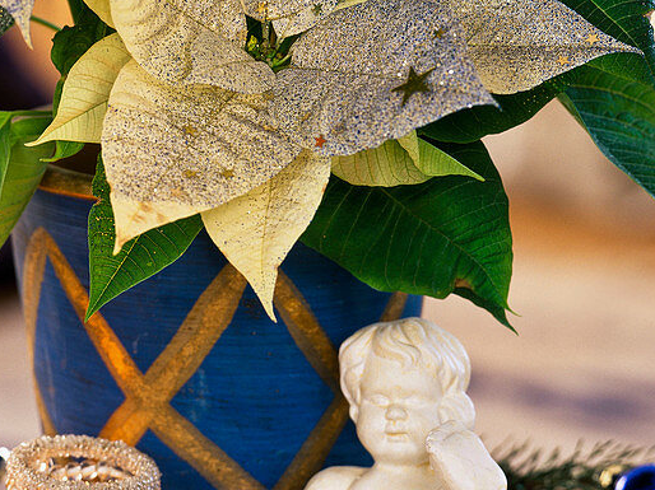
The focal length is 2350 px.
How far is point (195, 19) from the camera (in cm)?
76.4
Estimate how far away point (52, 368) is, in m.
0.867
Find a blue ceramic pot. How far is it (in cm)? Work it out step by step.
Location: (194, 368)
Edges: (17, 267), (367, 463)
Apparent span = √((367 − 17)² + (463 − 267)²) = 401 px
Real span ≈ 14.3 cm
Depth = focal length × real span / apparent span = 2350 × 14.3 / 401 = 83.8 cm
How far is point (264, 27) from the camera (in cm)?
78.0
